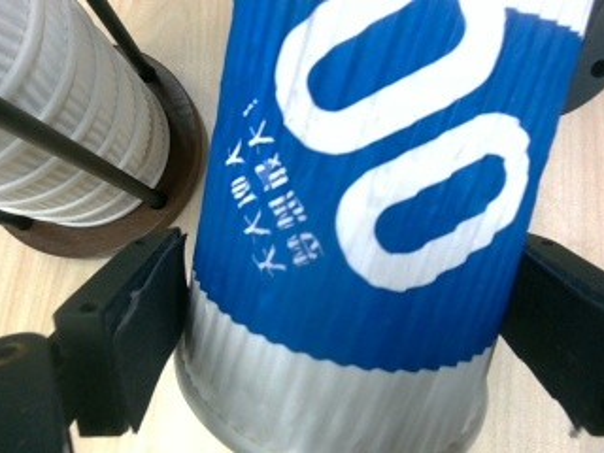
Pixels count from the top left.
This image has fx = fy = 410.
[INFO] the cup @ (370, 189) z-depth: 0.05 m
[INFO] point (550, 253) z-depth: 0.08 m
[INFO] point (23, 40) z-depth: 0.10 m
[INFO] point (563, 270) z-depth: 0.07 m
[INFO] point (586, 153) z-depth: 0.20 m
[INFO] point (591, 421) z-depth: 0.06 m
